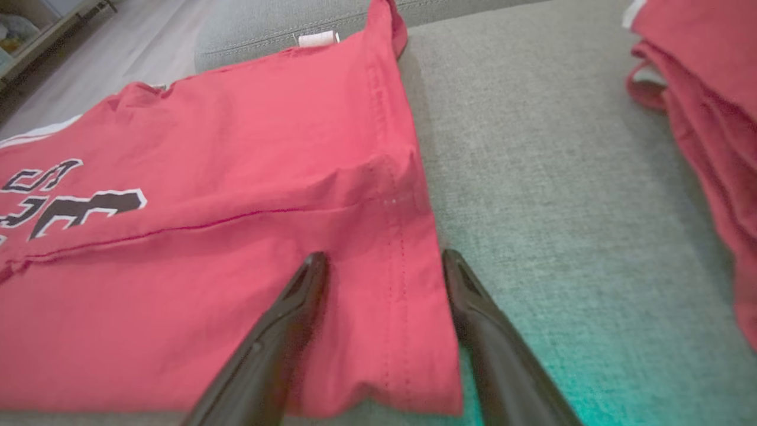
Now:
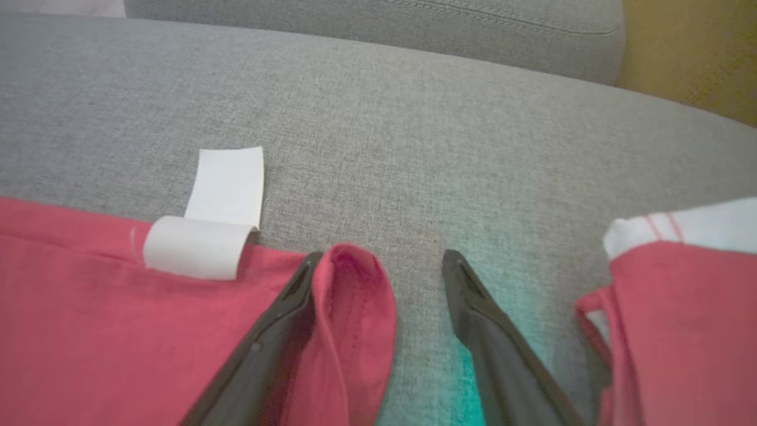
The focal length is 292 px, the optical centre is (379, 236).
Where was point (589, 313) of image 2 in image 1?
[638, 74]
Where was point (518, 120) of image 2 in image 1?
[534, 20]
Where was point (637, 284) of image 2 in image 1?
[654, 21]
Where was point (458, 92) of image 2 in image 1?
[478, 22]
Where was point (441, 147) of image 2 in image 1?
[480, 49]
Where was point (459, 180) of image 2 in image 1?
[502, 60]
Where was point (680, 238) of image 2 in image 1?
out of view
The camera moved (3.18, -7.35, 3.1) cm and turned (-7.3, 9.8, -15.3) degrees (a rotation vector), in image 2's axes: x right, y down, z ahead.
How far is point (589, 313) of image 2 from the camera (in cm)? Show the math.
In image 1: (638, 74)
Lens distortion: too large to triangulate
Depth ≈ 8.7 cm
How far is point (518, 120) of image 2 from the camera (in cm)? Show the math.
In image 1: (534, 20)
Lens distortion: small
Corrected for the turn = (534, 20) rotated by (7.3, -9.8, 15.3) degrees = (541, 25)
Shift in y = 25 - 120 = -95 px
Pixels from centre = 25 - 236 = -211 px
Depth = (focal length × move down - pixels from centre × move ahead) / shift = (292 × (-7.35) - (-211) × 3.1) / (-95) = (-2146.2 - (-654.1)) / (-95) = -1492.1 / (-95) = 15.7 cm
